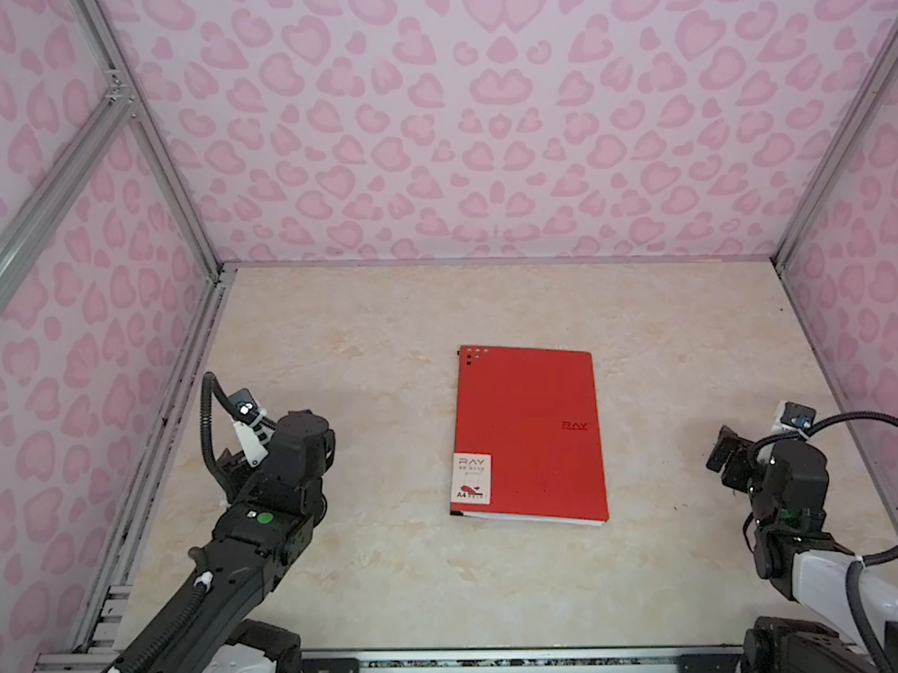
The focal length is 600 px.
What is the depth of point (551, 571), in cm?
84.6
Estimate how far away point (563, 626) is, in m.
0.803
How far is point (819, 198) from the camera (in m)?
1.116
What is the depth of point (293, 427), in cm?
65.4
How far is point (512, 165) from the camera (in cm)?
109.5
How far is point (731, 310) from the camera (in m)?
1.157
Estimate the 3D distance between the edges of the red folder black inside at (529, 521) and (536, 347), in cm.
30.9
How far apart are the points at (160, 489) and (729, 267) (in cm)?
112.5
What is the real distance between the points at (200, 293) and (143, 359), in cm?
24.0
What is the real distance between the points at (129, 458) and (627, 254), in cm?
101.3
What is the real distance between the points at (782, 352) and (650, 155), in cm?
43.4
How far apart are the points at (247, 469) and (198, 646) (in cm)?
26.4
